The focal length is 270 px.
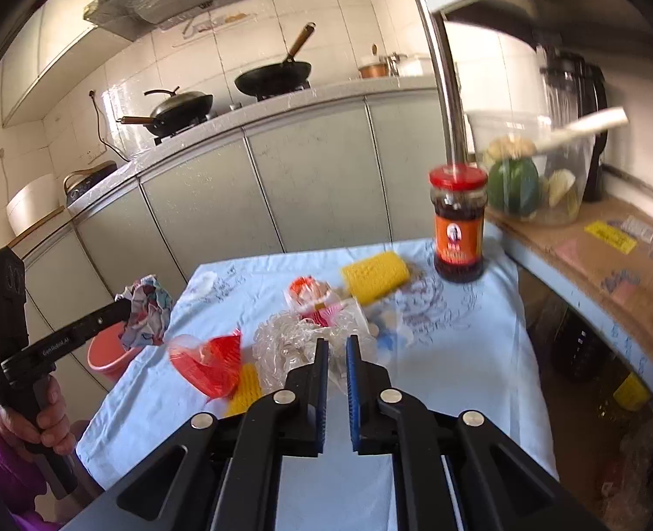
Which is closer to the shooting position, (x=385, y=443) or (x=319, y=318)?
(x=385, y=443)

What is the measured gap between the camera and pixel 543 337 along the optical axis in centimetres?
50.2

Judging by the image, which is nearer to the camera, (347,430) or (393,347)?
(347,430)

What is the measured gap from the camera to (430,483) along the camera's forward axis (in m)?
0.04

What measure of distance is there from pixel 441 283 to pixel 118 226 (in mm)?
1027

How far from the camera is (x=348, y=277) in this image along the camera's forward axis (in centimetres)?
34.4

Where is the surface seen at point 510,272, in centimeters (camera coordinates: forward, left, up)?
(29.6, -24.2, -0.7)

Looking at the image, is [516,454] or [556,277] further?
[556,277]

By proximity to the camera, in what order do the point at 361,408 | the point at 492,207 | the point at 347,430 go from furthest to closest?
the point at 492,207 > the point at 347,430 > the point at 361,408

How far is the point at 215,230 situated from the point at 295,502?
85.0 centimetres

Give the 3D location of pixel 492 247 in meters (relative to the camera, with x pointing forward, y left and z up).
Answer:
(0.329, -0.235, 0.028)

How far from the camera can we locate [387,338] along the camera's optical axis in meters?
0.27

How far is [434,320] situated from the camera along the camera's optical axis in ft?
0.90

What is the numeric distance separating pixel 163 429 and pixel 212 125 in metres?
0.78

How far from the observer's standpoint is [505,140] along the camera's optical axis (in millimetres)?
286

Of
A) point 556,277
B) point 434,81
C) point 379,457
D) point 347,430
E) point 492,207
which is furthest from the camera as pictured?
point 434,81

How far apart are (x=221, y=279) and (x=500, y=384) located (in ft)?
1.43

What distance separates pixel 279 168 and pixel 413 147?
1.514 feet

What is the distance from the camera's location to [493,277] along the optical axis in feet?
0.94

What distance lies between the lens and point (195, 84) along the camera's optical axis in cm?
101.9

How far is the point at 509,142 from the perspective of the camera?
28.1cm

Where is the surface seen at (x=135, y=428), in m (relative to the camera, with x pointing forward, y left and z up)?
(0.218, 0.235, -0.194)

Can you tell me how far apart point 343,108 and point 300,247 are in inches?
19.54
